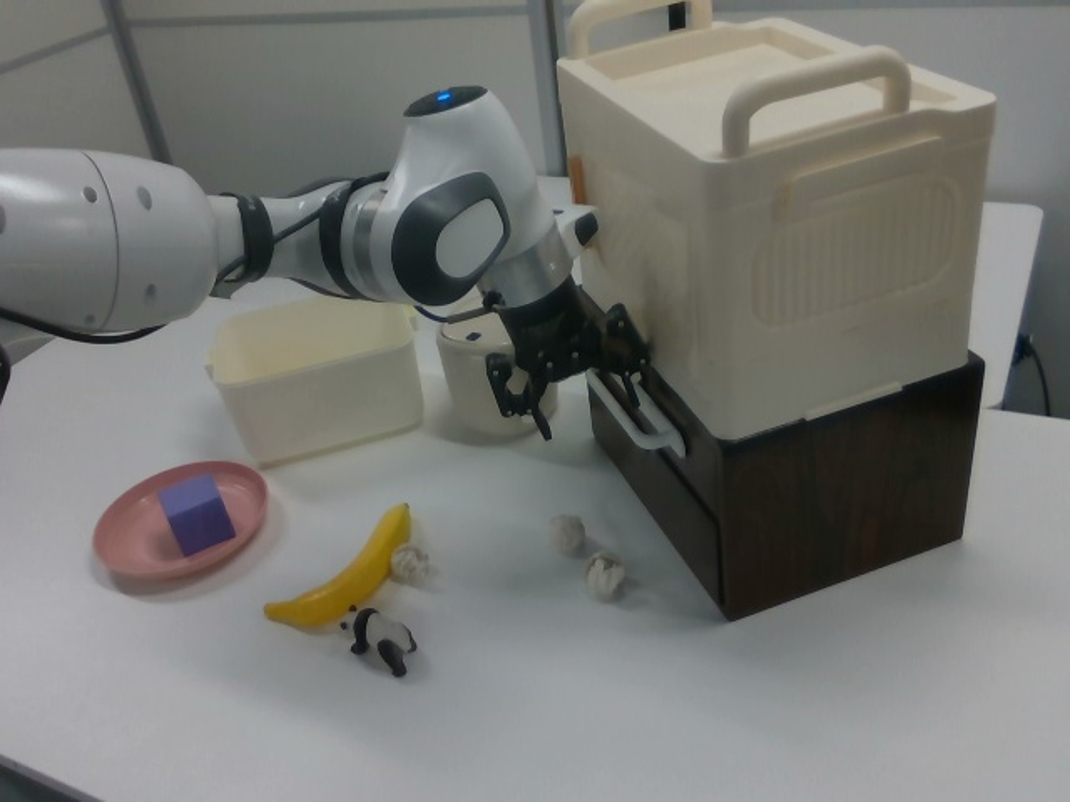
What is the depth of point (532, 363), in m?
0.935
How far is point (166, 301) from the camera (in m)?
0.608
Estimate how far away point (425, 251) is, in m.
0.745
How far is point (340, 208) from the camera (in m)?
0.790
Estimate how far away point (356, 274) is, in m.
0.784
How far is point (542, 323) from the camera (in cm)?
88.0
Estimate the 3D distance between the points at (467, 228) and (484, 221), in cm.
1.7
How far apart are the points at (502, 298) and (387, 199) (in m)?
0.146
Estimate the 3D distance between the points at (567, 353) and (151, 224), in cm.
43.2
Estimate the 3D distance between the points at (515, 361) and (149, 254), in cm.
41.0
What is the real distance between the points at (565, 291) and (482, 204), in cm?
14.1
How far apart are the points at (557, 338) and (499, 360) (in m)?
0.076
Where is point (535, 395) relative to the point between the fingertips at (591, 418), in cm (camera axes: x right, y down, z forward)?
-5.4, -2.3, -4.3
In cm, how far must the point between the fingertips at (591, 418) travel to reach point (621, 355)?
7.3
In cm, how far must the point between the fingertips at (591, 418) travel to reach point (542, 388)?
7.3
